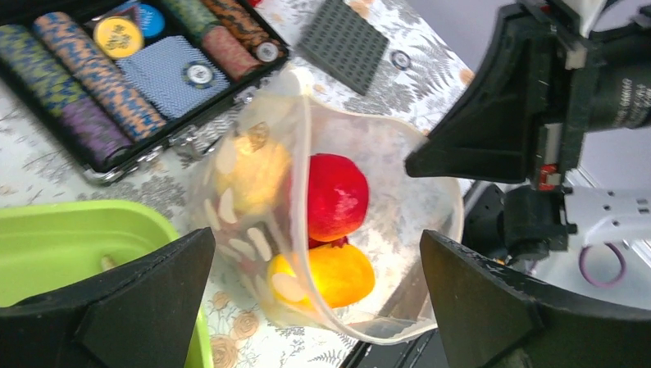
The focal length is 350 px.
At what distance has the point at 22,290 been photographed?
1.065 ft

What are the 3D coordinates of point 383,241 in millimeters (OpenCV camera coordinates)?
(79, 79, 485)

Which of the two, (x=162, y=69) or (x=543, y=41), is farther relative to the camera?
(x=162, y=69)

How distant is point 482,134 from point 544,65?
2.11 inches

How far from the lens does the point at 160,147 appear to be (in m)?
0.383

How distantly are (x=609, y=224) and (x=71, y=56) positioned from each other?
23.78 inches

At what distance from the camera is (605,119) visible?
0.642 ft

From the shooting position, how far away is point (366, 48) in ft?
1.870

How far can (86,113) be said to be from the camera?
1.165 feet

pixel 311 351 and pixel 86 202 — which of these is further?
pixel 311 351

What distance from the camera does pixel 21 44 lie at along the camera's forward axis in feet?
1.169

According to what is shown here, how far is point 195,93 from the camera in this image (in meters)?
0.426

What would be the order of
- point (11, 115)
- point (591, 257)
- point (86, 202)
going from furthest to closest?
point (591, 257), point (11, 115), point (86, 202)

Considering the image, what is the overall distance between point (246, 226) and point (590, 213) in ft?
1.226

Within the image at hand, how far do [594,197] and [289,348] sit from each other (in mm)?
384

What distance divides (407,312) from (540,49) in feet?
1.195

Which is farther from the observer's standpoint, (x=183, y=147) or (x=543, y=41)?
(x=183, y=147)

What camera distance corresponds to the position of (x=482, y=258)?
11.0 centimetres

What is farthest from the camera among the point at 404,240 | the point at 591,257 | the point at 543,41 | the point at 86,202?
the point at 591,257

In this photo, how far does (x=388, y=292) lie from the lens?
18.21 inches

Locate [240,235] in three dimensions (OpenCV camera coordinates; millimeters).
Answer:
(-68, 42, 281)

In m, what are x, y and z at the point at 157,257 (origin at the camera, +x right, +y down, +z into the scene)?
(-0.051, 0.022, 0.105)

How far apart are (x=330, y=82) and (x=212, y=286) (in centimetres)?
33.8
